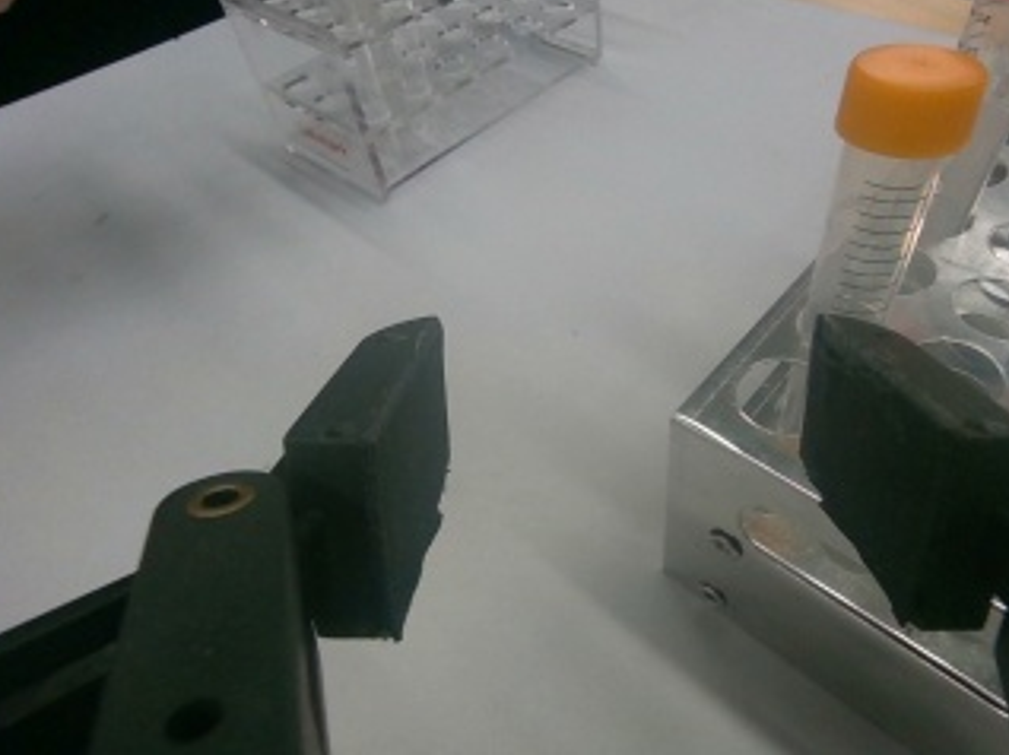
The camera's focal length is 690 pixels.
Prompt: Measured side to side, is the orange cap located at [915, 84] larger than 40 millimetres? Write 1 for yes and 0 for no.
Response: 0

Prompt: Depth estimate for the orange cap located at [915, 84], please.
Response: ~103 millimetres

